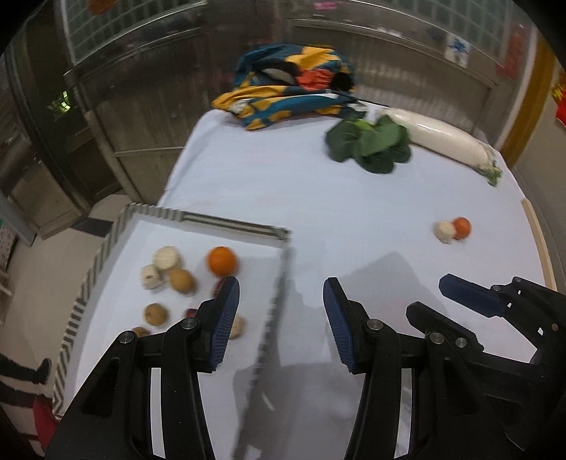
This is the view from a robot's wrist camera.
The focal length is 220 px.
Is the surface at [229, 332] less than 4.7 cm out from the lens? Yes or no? no
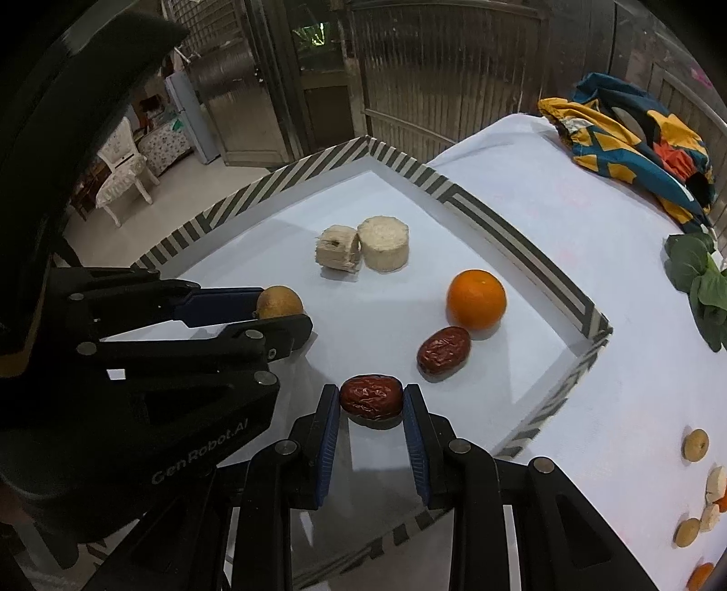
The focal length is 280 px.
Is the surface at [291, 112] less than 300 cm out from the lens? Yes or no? yes
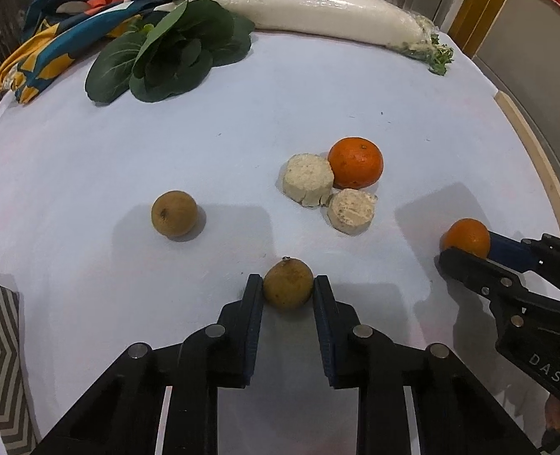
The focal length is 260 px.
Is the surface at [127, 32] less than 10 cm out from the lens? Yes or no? no
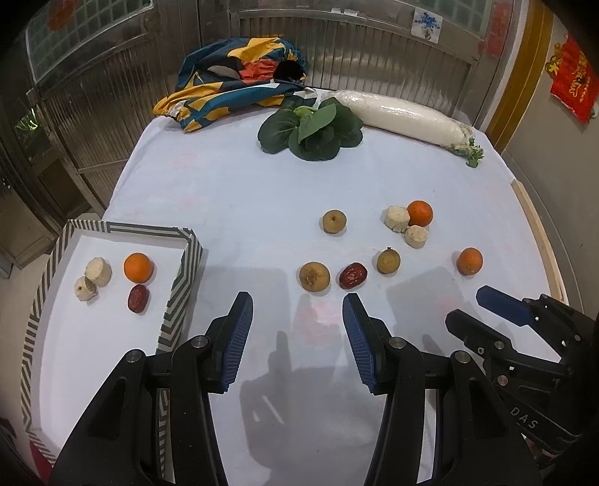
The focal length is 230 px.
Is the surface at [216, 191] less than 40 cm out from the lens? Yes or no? yes
